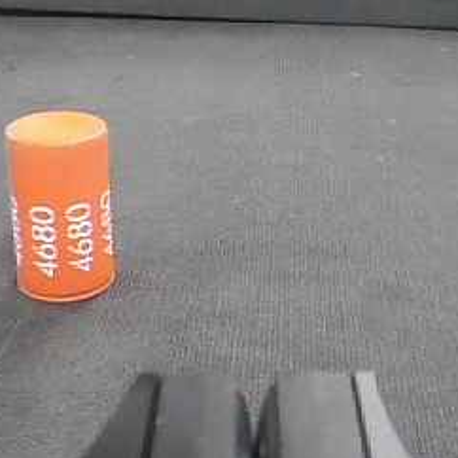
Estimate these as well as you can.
- Estimate the orange cylinder's real width, not how big it looks in the image. Use mm.
- 44mm
- Sanity check: how long is the orange cylinder really? Use mm.
- 89mm
